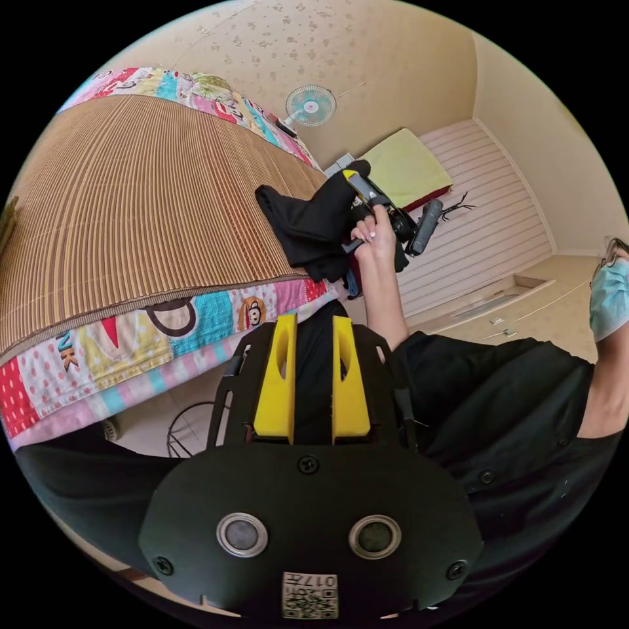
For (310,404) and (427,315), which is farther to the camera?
(427,315)

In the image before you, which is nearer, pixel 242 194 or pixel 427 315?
pixel 242 194

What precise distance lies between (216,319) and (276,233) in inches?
11.48

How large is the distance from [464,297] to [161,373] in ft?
10.254

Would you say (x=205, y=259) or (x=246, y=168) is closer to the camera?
(x=205, y=259)

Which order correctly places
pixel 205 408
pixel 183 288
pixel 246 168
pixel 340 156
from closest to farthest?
pixel 183 288 < pixel 246 168 < pixel 205 408 < pixel 340 156

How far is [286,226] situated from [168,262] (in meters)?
0.290

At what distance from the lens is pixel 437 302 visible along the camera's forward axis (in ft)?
7.910

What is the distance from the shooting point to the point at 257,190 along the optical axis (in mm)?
433

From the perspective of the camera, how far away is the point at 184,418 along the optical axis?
60.8 cm

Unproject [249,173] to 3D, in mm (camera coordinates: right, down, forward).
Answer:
(-219, -473, 458)

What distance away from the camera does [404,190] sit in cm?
178.6

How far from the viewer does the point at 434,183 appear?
62.77 inches

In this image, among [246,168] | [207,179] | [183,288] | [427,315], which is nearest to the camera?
[183,288]

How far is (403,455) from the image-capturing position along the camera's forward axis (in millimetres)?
46

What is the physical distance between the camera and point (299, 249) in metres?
0.445

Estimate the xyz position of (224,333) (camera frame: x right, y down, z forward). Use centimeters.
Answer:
(-16.1, 2.2, 29.6)

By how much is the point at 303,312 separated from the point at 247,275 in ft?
0.624

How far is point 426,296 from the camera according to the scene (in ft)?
8.096

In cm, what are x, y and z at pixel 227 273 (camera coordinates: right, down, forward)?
(-16.3, -8.6, 30.6)

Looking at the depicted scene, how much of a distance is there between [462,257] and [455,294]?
550mm

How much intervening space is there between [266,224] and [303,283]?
0.188m

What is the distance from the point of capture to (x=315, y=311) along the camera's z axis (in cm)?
53.6
